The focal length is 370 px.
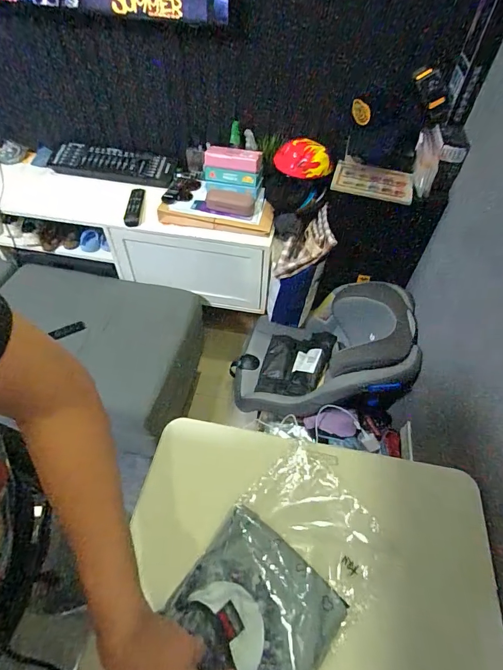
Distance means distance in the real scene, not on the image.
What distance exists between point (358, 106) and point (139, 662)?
1200mm

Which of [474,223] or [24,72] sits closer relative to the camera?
[474,223]

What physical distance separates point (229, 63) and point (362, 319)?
0.912m

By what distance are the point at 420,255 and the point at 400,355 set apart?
1.347 feet

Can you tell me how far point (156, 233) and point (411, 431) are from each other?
41.19 inches

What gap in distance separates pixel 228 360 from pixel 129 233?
690mm

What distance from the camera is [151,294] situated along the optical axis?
1463 mm

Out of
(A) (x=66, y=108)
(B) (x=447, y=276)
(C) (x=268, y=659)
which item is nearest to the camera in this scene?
(C) (x=268, y=659)

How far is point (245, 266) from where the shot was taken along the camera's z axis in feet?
4.235

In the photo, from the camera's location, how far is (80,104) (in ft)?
4.487

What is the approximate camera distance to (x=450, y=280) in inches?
47.61

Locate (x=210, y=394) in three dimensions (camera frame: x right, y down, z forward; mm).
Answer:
(-174, 253, 1620)

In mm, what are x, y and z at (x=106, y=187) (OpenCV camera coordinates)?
(-559, -573, 1437)

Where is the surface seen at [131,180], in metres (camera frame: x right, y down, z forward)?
(-0.452, -0.586, 1.398)

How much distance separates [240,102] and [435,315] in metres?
0.967

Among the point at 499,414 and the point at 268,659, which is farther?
the point at 499,414

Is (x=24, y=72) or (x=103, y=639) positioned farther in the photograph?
(x=24, y=72)

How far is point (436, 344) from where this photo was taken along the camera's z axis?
1.221 m

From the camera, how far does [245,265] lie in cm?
128.6

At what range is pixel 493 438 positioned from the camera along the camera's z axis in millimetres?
1072

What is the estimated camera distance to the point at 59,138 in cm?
148.0

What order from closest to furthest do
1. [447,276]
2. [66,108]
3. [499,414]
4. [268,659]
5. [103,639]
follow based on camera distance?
[103,639]
[268,659]
[499,414]
[447,276]
[66,108]

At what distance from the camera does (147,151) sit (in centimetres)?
140.1
